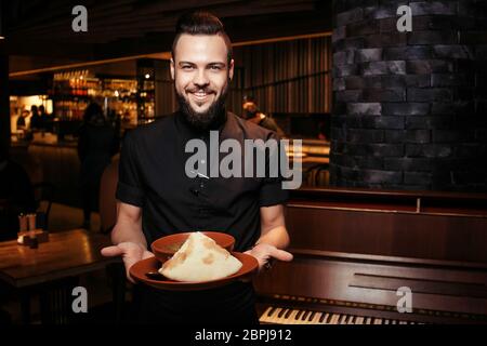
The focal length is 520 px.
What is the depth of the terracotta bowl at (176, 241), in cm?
155.4
